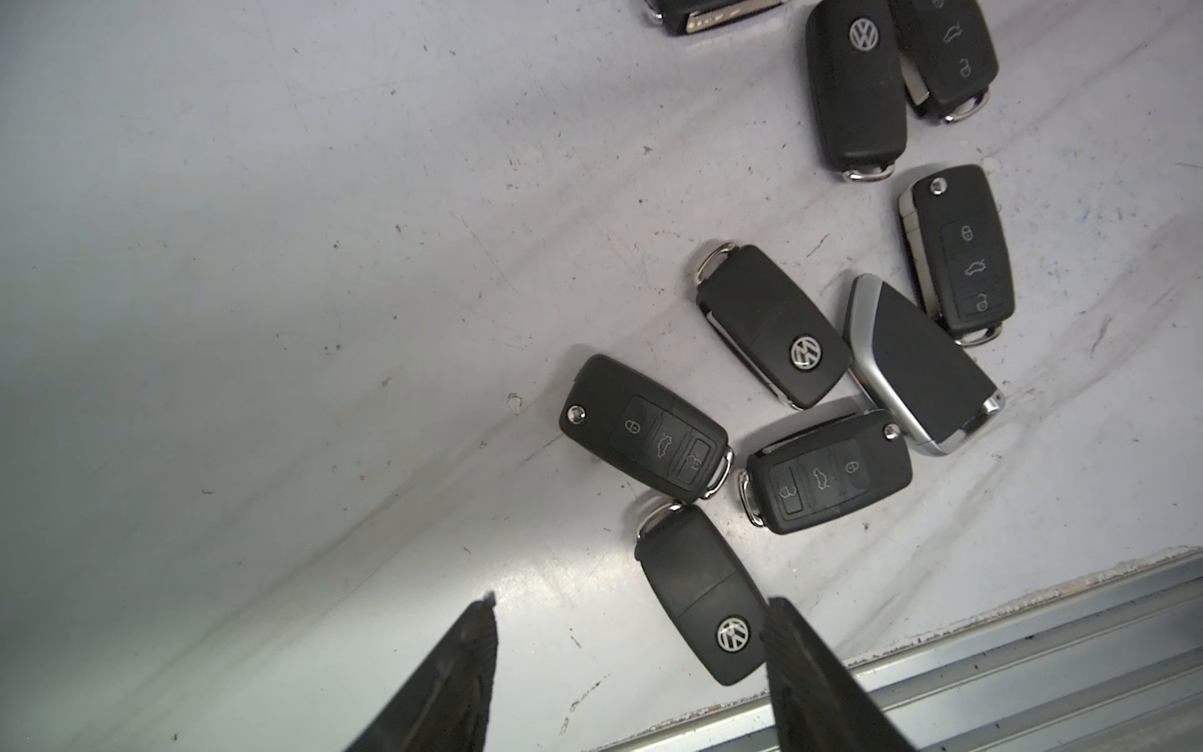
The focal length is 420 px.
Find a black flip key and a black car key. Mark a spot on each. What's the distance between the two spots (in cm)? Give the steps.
Black flip key: at (946, 207), depth ~ 16.6 cm
Black car key: at (624, 416), depth ~ 15.3 cm
Difference in the image plane ~ 14.8 cm
Depth difference = 16.6 - 15.3 = 1.3 cm
Distance = sqrt(difference in the image plane**2 + depth difference**2) = sqrt(14.8**2 + 1.3**2) = 14.9 cm
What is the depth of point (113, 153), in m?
0.15
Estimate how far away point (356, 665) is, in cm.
16.0
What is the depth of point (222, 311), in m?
0.15
